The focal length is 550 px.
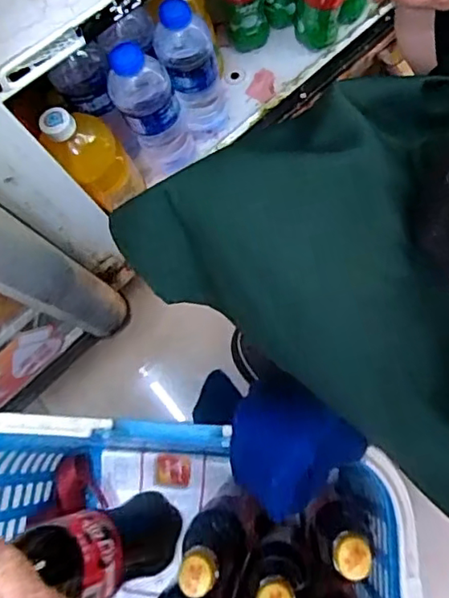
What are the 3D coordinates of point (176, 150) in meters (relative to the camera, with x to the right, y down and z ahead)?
(-0.063, -0.199, 0.702)

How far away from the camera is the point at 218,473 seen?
0.764 metres

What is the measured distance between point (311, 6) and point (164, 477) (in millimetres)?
620

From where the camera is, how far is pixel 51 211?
51.7 centimetres

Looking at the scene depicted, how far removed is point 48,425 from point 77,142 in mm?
265

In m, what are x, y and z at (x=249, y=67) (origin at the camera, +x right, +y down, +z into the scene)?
(0.034, -0.328, 0.719)

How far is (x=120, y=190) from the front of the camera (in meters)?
0.624

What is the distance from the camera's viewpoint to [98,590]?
1.523 feet

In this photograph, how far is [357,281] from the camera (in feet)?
1.209

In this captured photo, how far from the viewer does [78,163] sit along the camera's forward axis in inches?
21.99

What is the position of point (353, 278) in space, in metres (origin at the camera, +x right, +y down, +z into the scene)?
(0.086, -0.019, 0.369)

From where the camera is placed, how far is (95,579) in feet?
1.527

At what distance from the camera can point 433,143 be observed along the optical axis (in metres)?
0.417

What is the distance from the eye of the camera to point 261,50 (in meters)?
0.730
